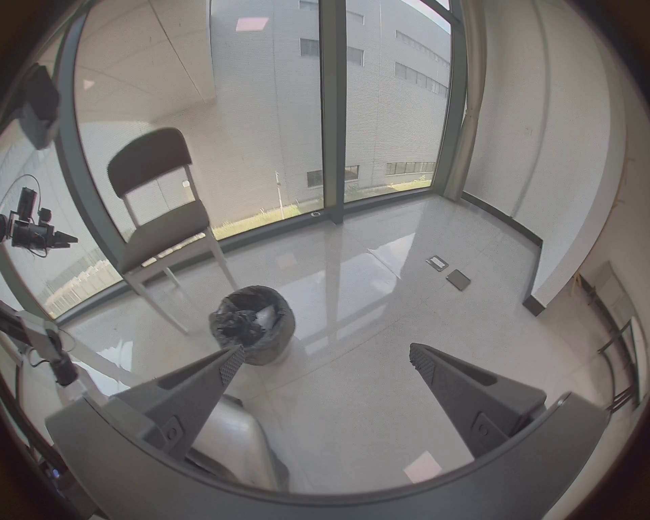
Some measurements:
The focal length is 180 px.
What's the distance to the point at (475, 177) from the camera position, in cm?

153.3 cm

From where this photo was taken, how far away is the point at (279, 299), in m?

0.540 m

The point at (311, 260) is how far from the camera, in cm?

102.0 cm

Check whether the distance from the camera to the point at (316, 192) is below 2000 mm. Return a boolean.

True

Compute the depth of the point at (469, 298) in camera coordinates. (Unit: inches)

30.2 in

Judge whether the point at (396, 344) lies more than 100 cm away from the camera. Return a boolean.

False

